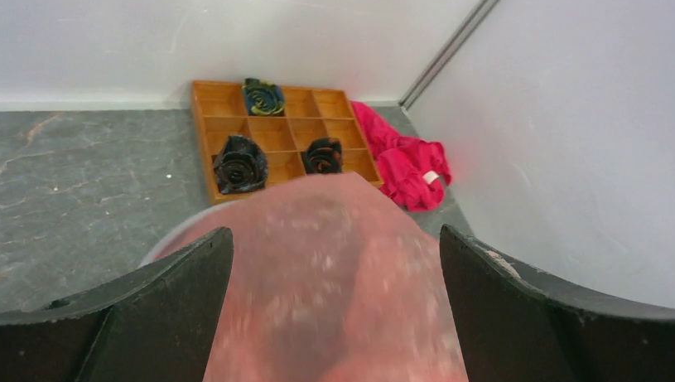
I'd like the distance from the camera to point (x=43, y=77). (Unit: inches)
Around 22.3 inches.
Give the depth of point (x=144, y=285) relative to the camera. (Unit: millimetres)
It's 86 millimetres away.
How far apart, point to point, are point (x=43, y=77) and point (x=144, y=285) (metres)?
That's roughly 0.670 metres.
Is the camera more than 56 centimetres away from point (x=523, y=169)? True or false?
True.
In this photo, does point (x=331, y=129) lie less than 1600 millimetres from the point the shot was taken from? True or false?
True.
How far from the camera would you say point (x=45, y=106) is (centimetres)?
Estimated at 58.8 centimetres.
